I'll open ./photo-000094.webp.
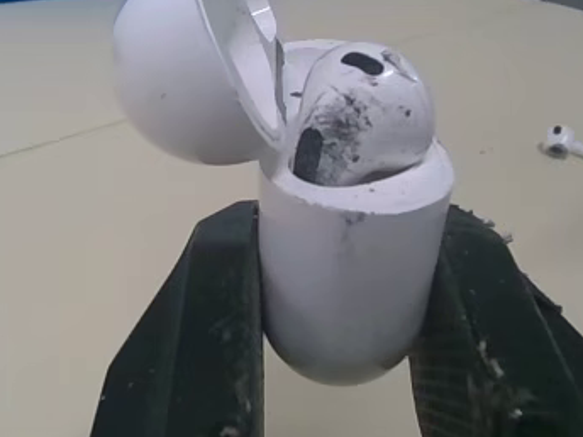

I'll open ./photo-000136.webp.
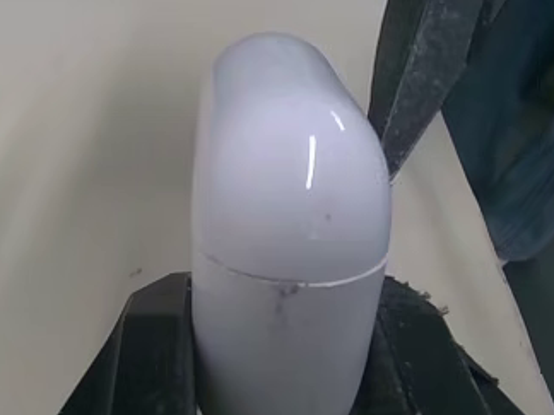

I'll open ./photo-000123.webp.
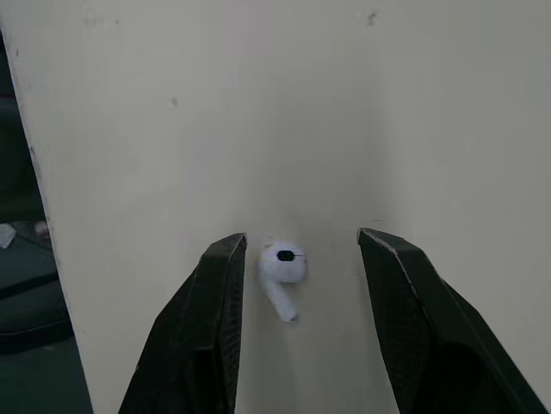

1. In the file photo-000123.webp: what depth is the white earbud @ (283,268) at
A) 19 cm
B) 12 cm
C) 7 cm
B) 12 cm
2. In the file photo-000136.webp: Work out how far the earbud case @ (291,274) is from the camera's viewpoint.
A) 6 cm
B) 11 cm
A) 6 cm
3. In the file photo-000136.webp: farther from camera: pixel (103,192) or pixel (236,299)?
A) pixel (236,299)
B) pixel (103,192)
B) pixel (103,192)
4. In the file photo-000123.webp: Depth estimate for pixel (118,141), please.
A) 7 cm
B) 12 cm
B) 12 cm
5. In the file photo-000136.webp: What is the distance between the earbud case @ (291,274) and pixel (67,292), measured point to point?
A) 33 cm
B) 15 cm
B) 15 cm
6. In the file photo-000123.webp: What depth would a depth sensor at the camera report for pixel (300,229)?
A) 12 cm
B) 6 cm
A) 12 cm
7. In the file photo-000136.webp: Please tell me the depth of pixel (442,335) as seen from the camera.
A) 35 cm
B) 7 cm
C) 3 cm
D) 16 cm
B) 7 cm
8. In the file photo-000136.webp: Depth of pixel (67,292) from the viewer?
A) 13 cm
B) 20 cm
B) 20 cm
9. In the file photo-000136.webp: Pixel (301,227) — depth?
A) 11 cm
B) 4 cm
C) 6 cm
C) 6 cm
